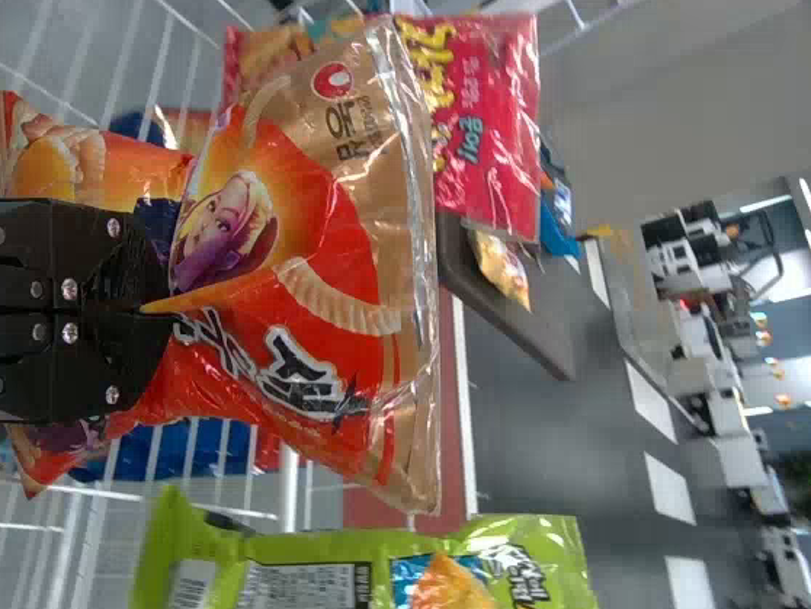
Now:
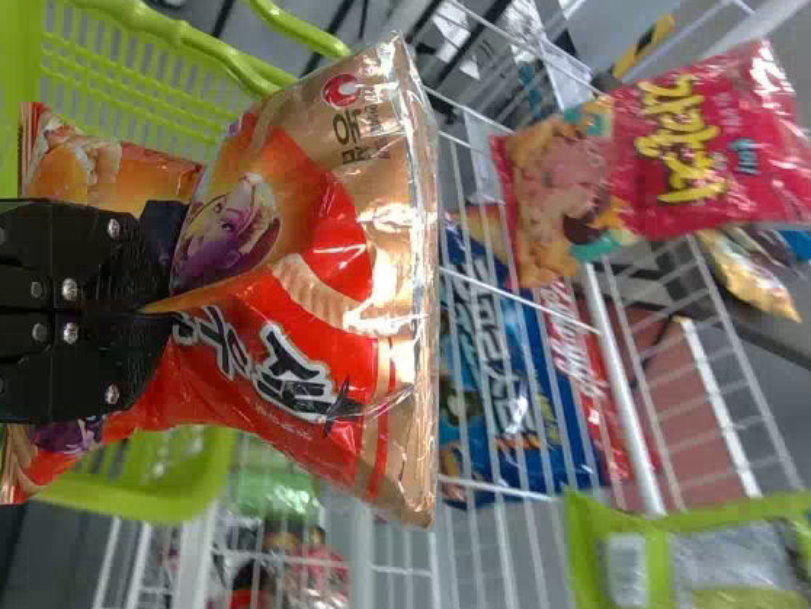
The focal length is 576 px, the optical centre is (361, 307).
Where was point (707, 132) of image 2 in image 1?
[443, 99]
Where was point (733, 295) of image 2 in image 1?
[483, 276]
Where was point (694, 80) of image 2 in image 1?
[451, 34]
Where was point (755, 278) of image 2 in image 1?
[504, 262]
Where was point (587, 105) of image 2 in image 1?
[338, 22]
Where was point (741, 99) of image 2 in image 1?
[490, 73]
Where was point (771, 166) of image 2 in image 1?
[490, 157]
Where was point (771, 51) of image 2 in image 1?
[534, 31]
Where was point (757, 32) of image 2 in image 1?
[530, 6]
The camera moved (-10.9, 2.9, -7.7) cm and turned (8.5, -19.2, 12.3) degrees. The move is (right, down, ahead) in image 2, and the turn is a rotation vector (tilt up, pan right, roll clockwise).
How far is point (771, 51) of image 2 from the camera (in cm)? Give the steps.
In image 1: (534, 31)
Lens distortion: small
Without the rotation = (534, 31) rotated by (-8.5, 19.2, -12.3) degrees = (690, 43)
Parallax in x = 690 - 771 = -81 px
Pixels from centre = 690 - 361 = 329 px
Depth = (focal length * move right - pixels from centre * move ahead) / parallax = (576 * (-10.9) - 329 * (-7.7)) / (-81) = (-6278.4 - (-2533.3)) / (-81) = -3745.1 / (-81) = 46.2 cm
